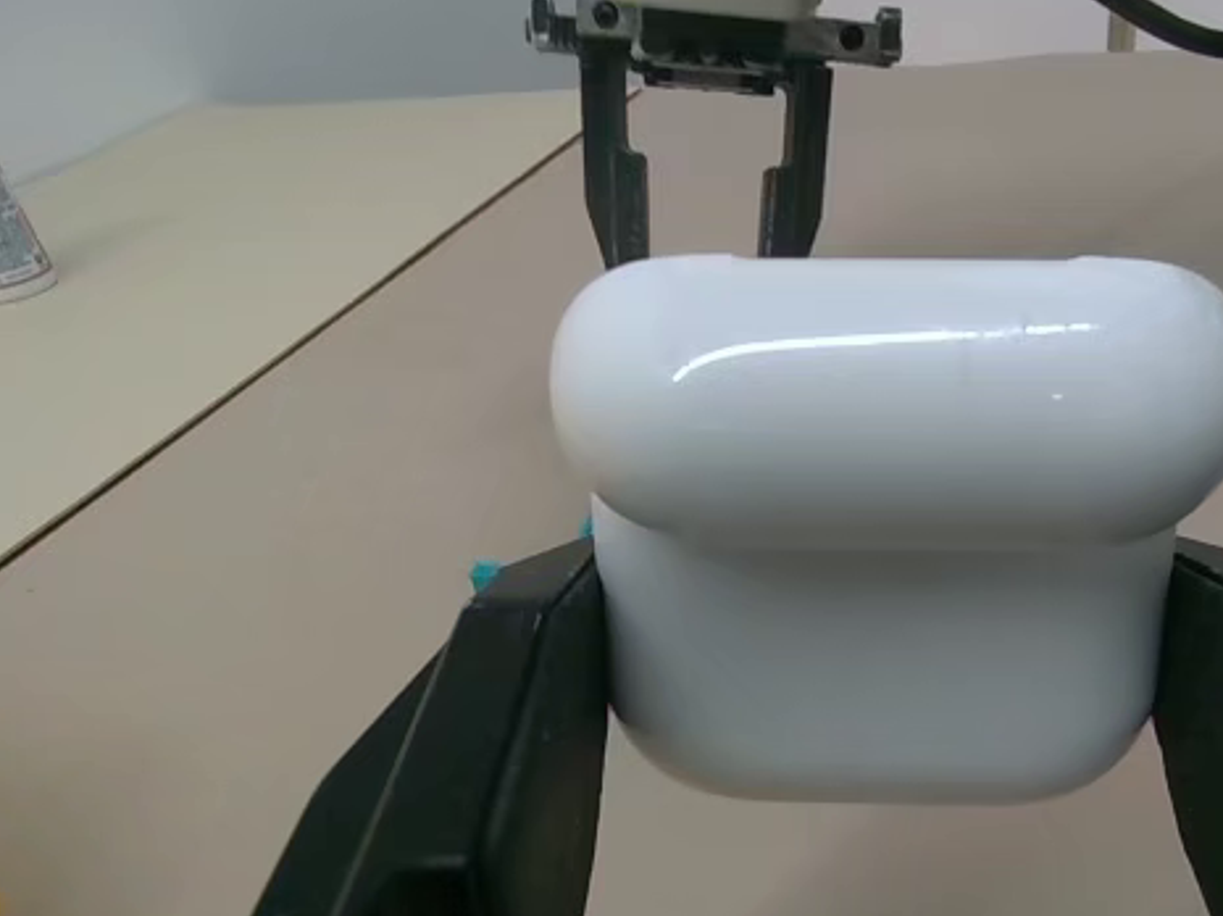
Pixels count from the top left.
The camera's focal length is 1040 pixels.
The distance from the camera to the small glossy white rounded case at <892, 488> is 7 centimetres.
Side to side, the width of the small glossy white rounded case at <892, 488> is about 5 centimetres.
